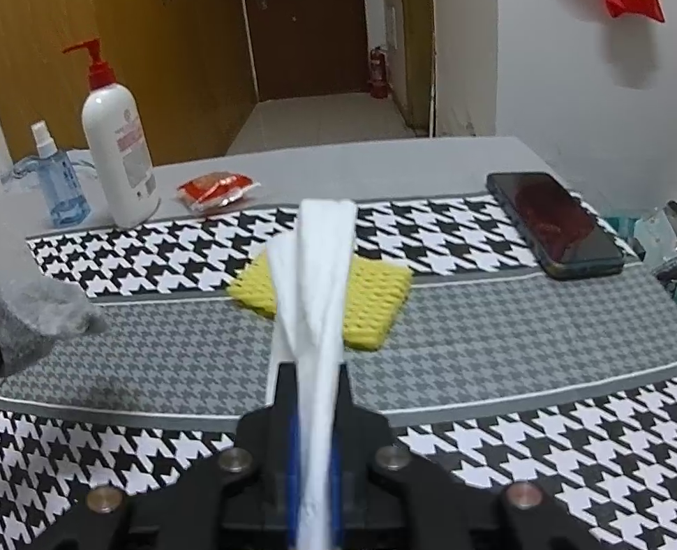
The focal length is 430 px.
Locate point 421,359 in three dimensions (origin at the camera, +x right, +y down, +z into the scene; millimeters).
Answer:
(50, 50, 247)

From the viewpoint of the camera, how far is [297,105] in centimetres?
345.7

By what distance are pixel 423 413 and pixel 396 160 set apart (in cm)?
33.3

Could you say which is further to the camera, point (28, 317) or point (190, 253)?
point (190, 253)

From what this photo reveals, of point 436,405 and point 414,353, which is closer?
point 436,405

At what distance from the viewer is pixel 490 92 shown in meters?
1.22

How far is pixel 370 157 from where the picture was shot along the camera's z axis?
489mm

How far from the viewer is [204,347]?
266 millimetres

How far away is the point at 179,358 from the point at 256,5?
12.357 feet

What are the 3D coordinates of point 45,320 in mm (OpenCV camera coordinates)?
(-117, 19, 142)

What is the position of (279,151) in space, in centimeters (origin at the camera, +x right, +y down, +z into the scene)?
(-7.4, -15.7, 52.6)

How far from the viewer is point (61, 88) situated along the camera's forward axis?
3.922 ft

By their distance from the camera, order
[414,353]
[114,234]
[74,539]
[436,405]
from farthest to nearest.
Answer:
[114,234]
[414,353]
[436,405]
[74,539]

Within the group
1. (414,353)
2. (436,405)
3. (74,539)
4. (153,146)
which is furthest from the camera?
(153,146)

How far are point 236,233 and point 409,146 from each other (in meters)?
0.26

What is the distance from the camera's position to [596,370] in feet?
0.73

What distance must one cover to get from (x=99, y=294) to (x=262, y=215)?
16.7cm

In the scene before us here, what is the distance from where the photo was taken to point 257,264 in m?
0.31

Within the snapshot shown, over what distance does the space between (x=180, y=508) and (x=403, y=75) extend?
9.875 feet

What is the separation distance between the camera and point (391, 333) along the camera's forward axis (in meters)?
0.27

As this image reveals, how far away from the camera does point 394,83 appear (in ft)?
10.32

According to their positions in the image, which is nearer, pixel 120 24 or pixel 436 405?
pixel 436 405

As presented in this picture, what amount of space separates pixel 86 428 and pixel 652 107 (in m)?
1.73
